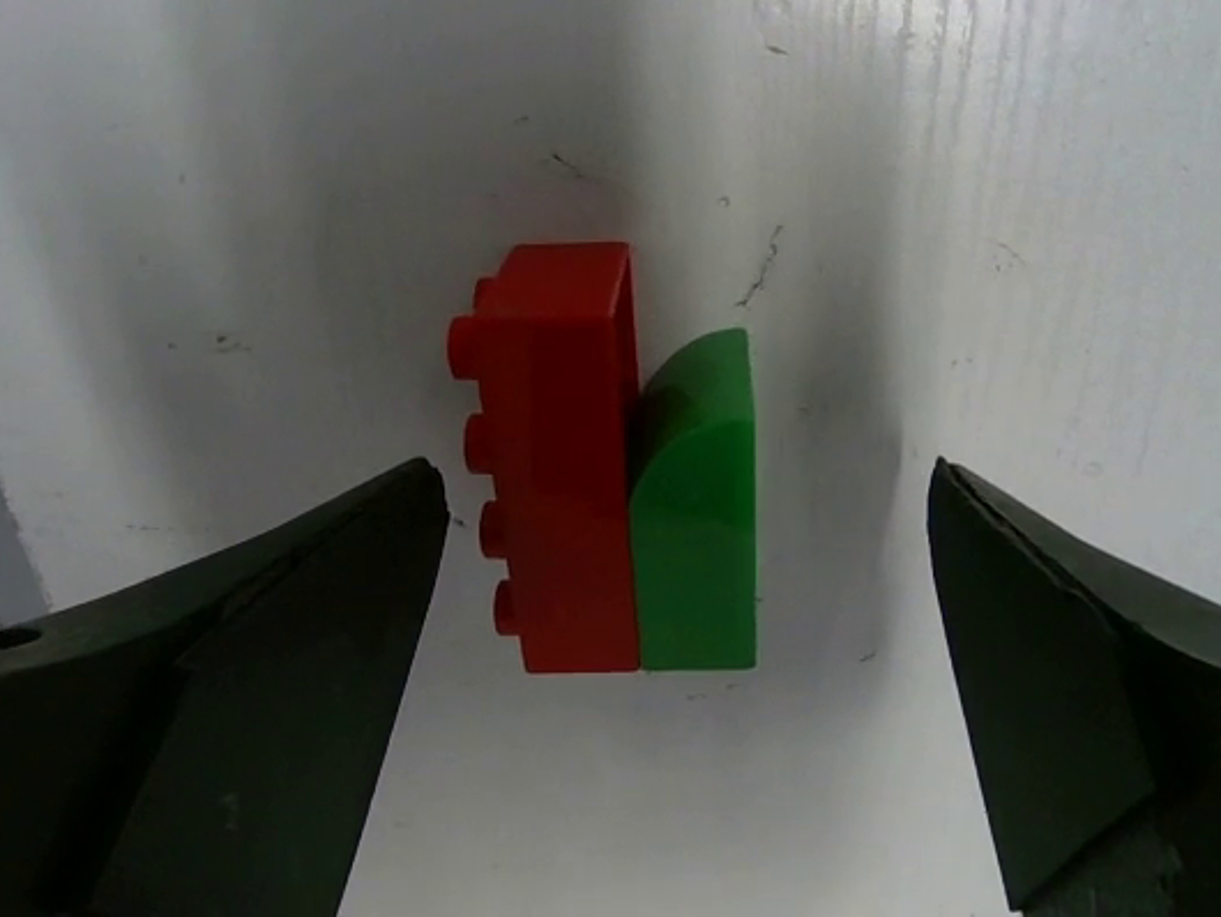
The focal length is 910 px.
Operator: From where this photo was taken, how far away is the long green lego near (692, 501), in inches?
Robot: 5.2
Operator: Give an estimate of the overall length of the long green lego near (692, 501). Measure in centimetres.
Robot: 5.3
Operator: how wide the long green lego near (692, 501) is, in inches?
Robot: 0.7
